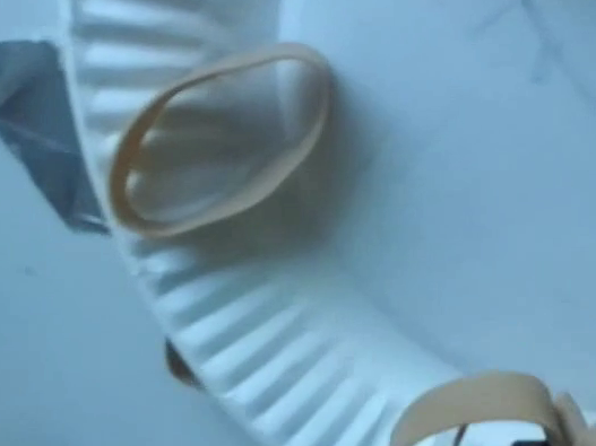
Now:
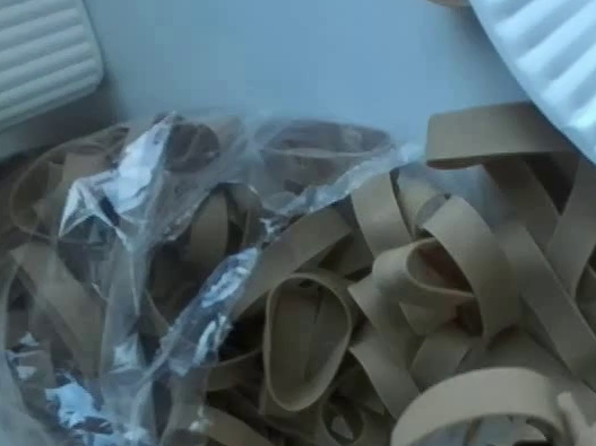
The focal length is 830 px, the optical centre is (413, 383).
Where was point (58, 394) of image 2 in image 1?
out of view
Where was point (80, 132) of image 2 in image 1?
out of view
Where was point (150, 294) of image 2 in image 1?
out of view
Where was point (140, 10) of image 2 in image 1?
out of view
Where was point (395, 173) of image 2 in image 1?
out of view
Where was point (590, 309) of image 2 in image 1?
out of view
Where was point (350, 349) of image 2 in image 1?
out of view
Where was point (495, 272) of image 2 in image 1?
out of view
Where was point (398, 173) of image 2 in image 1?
out of view
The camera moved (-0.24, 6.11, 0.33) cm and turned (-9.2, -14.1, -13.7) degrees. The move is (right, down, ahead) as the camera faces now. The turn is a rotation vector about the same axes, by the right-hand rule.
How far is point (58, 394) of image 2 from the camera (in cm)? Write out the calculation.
In image 1: out of view, so can't triangulate
Depth by eye ≈ 28.2 cm
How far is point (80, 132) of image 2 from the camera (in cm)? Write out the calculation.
In image 1: out of view, so can't triangulate
Depth by eye ≈ 36.4 cm
